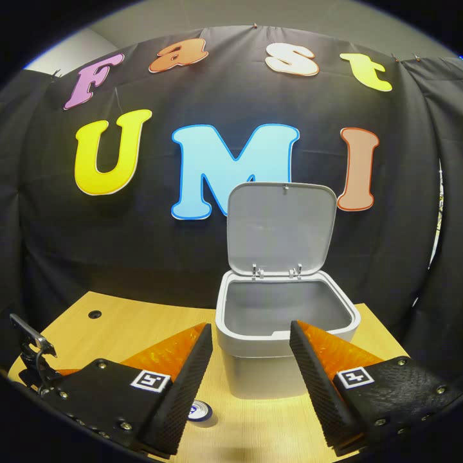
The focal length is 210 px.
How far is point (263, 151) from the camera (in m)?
0.499
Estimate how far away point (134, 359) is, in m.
0.078
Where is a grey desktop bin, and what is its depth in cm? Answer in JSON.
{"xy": [276, 291], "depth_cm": 40.0}
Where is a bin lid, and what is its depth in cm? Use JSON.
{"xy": [281, 213], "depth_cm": 33.8}
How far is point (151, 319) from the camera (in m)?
0.565
